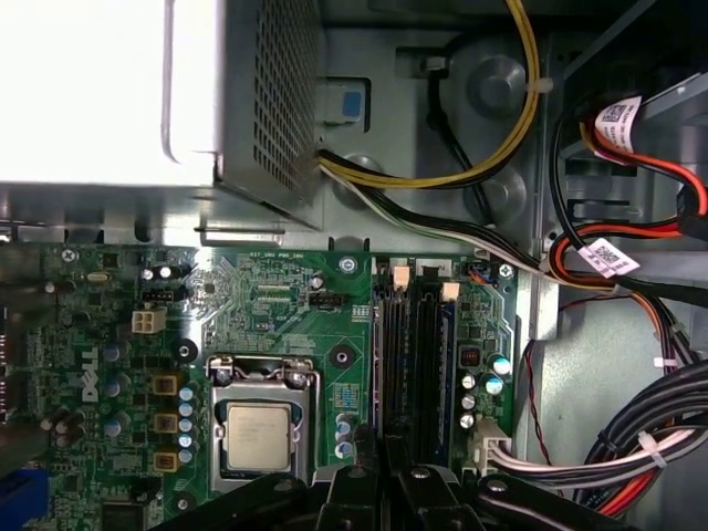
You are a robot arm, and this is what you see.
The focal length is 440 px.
how far away is the spot at pixel (125, 105) from the camera in this shot
(Unit: metres) Leave out the unit. -> 0.062
Distance from camera: which is greater, the spot at pixel (597, 228) or the spot at pixel (479, 48)? -> spot at pixel (479, 48)
What is the depth value of the processor socket at (260, 435), in metres? Leave out the unit. -> 0.203
Could you estimate how far the slot bank at (448, 366) is from the camera, in metres? Leave out the unit. -> 0.191
What's the depth of the spot at pixel (558, 308) in this frame, in metres? Leave out the unit. -> 0.209
Can you tell if the spot at pixel (510, 75) is more than 0.08 m away from the camera? -> yes
